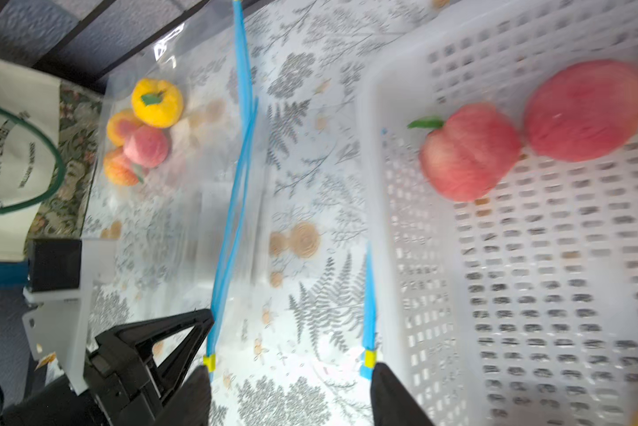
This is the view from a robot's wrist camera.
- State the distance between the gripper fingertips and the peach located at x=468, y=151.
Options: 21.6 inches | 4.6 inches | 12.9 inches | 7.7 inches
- 7.7 inches
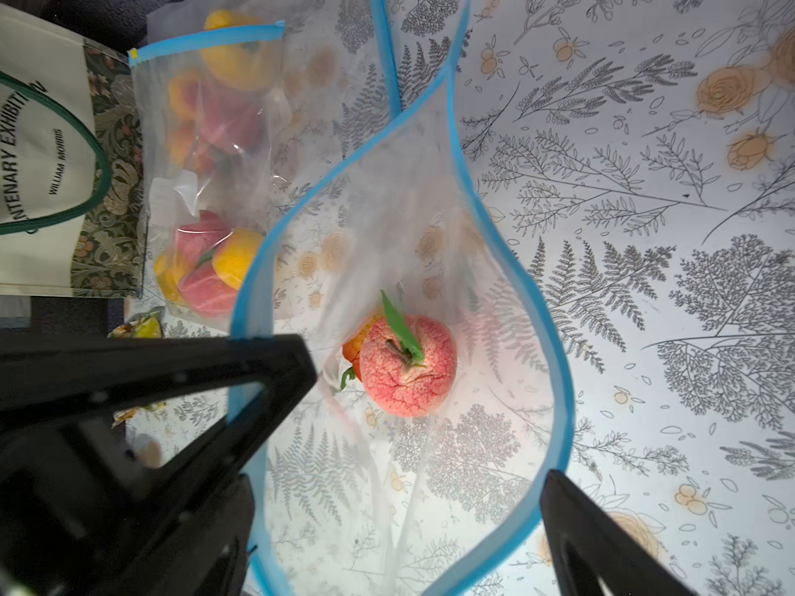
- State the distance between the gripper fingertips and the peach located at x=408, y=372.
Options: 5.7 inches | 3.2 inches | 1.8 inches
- 5.7 inches
